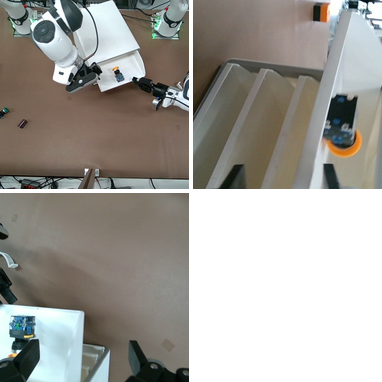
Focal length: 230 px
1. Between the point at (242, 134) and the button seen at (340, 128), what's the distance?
16.3 centimetres
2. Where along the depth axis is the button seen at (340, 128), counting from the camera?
22.2 centimetres
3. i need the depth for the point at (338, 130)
22.6 centimetres
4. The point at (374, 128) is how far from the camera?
35.4 centimetres
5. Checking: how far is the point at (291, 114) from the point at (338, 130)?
10.9 centimetres
